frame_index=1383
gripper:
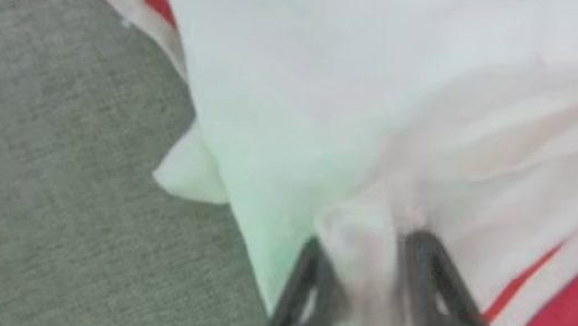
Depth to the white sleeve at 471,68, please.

Around 12.2 cm.

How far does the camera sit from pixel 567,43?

Maybe 12.5 cm.

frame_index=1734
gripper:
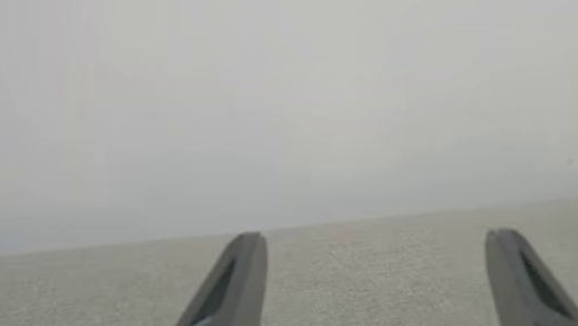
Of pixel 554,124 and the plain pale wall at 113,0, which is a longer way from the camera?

It would be pixel 554,124.

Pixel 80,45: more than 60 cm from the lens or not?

no

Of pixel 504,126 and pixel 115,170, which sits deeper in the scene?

Pixel 504,126.

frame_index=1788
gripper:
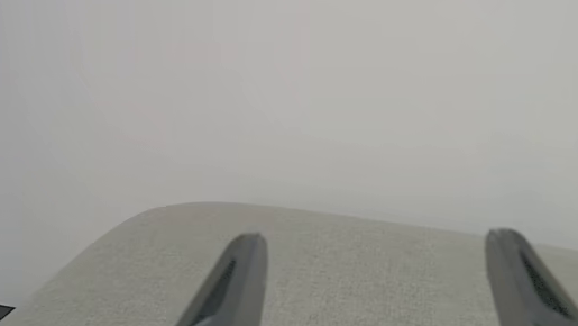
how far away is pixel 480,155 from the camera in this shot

That's 65.1 cm.

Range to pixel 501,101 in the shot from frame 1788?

62.3 cm.

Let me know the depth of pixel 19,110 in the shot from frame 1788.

Pixel 19,110 in the shot from frame 1788 sits about 78.0 cm away.

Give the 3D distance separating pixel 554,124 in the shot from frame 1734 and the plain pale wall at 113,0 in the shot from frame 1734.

It comes to 46.8 cm.

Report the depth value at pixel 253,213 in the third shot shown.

55.1 cm.

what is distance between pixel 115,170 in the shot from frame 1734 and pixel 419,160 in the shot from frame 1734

Roughly 28.6 cm.

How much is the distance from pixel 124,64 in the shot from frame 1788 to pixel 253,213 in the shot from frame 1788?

Best guess: 28.9 cm.

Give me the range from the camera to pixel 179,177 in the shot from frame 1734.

It's roughly 49.5 cm from the lens.

